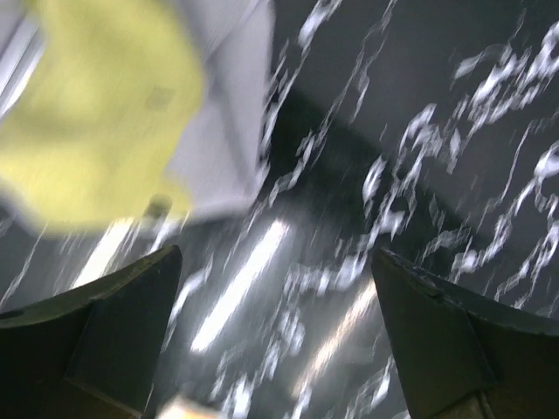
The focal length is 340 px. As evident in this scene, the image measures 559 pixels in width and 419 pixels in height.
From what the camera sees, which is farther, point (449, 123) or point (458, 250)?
point (458, 250)

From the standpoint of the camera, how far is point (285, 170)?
0.245 meters

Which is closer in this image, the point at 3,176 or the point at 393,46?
the point at 3,176

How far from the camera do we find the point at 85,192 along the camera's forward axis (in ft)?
0.671

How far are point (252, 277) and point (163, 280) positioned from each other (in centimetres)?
14.1

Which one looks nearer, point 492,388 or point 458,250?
point 492,388

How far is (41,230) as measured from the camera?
0.756 feet

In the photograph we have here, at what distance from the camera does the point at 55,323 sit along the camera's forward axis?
65 mm

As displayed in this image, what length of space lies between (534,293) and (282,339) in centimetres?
23.2

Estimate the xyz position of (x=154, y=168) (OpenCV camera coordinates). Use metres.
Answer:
(-0.079, -0.028, 0.211)

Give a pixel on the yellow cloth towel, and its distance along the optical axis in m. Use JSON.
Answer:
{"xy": [96, 122], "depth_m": 0.185}

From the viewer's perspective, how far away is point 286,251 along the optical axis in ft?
0.855

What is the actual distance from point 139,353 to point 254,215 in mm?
154

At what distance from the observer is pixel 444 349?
0.279 feet

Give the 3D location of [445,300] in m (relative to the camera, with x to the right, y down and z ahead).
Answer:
(0.043, 0.023, 0.087)

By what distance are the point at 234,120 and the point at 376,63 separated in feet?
0.349

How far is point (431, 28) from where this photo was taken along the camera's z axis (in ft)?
0.773

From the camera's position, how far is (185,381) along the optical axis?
0.276 meters
